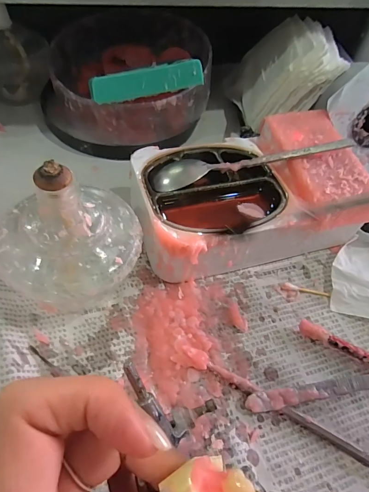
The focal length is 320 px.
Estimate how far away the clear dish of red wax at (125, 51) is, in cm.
37.0
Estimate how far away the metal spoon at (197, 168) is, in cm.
26.7
